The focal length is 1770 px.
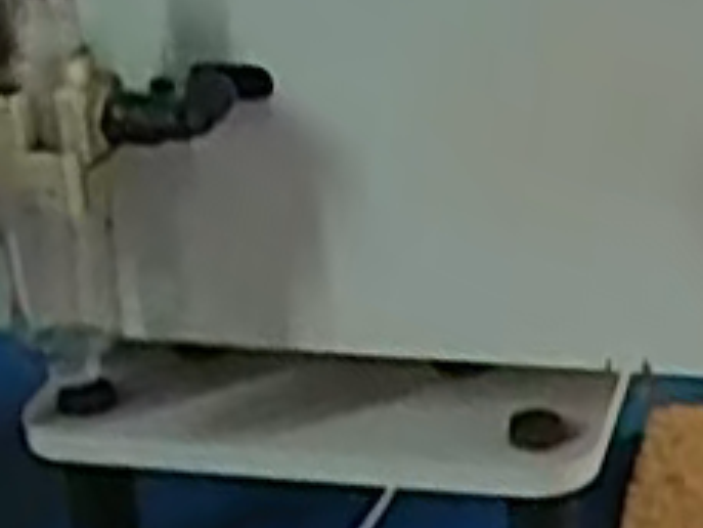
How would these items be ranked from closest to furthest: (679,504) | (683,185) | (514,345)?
(683,185) → (514,345) → (679,504)

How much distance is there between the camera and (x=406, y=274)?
537mm

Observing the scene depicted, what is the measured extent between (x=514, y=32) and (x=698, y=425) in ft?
0.79

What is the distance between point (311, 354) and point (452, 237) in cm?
6.5

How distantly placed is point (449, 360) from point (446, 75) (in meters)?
0.10

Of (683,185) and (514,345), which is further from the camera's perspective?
(514,345)

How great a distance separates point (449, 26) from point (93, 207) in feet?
0.38

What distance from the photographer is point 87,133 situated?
49.9cm

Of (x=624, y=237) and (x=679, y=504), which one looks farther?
(x=679, y=504)

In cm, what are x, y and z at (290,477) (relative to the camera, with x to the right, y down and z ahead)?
(-1.9, 6.7, 56.2)

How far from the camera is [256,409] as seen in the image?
0.56m

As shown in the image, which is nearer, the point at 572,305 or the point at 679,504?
the point at 572,305

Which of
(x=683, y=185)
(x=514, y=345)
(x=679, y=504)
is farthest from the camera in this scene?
(x=679, y=504)

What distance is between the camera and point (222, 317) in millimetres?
562

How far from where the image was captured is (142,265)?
562 mm

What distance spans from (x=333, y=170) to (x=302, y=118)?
0.061 ft

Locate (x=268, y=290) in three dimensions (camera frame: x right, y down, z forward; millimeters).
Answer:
(-25, 8, 554)

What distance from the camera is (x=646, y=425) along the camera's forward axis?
66.4 centimetres

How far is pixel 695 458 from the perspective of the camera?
0.64 m

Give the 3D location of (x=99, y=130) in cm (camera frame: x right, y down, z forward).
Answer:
(-6.8, -3.7, 50.0)

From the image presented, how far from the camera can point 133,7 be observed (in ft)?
1.72

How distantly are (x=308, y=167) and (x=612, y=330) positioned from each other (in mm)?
102

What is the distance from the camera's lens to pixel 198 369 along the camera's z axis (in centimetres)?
57.7
